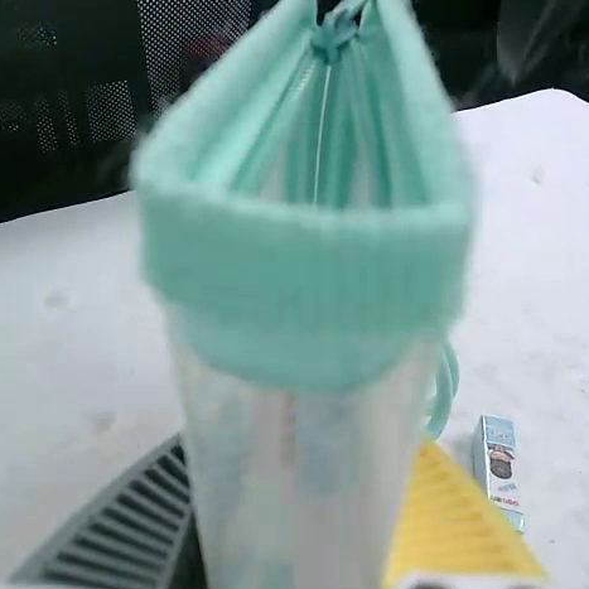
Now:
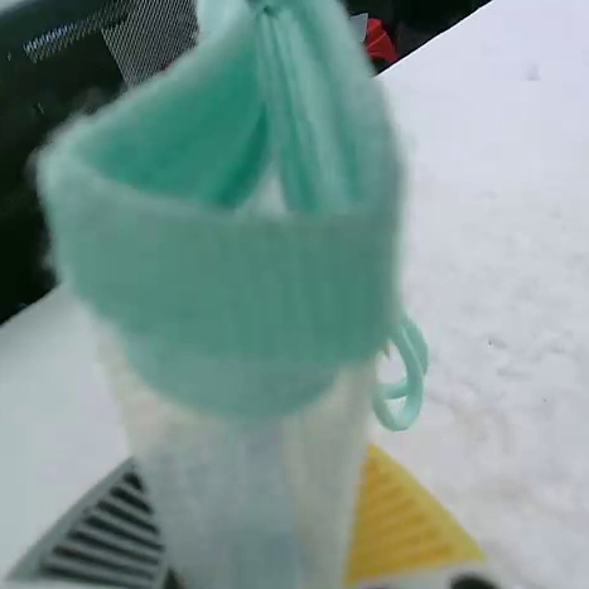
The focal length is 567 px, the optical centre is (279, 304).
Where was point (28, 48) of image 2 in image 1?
out of view
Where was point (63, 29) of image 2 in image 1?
out of view
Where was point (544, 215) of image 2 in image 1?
[517, 307]
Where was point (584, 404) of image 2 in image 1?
[511, 492]
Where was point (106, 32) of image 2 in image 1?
out of view
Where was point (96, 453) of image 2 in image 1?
[28, 397]
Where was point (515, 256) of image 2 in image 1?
[482, 337]
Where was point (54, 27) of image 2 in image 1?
out of view
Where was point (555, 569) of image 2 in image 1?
out of view
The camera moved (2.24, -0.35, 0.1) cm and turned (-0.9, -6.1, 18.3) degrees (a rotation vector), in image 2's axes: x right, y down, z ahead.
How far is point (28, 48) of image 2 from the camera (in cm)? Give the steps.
Match in image 1: out of view, so can't triangulate
Depth ≈ 45.2 cm
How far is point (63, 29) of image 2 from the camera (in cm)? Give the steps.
Match in image 1: out of view, so can't triangulate
Depth ≈ 45.9 cm
